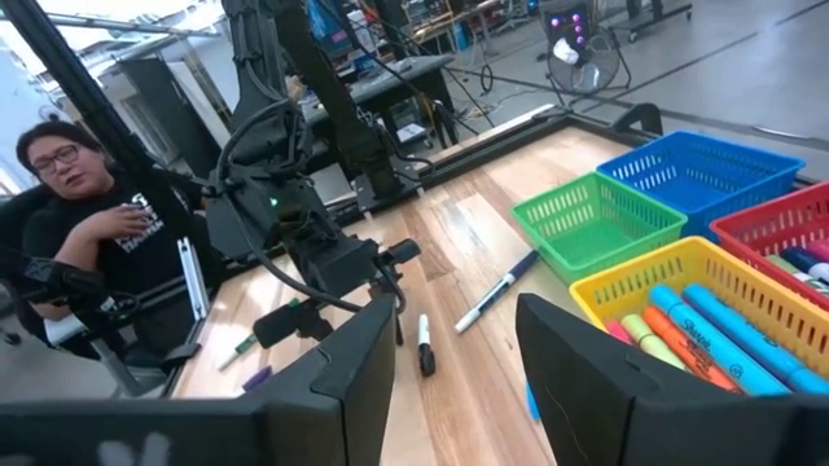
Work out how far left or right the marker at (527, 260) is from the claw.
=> 116 mm right or so.
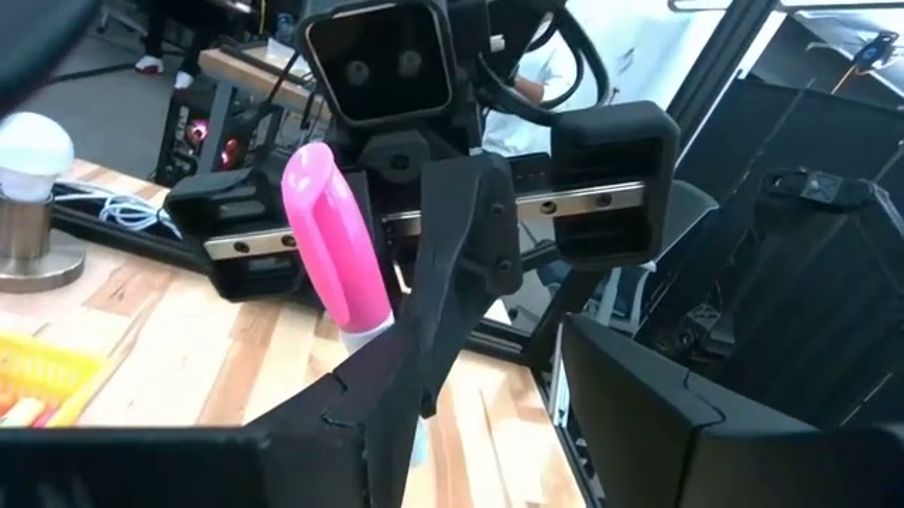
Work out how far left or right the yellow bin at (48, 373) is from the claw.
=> 299 mm left or so.
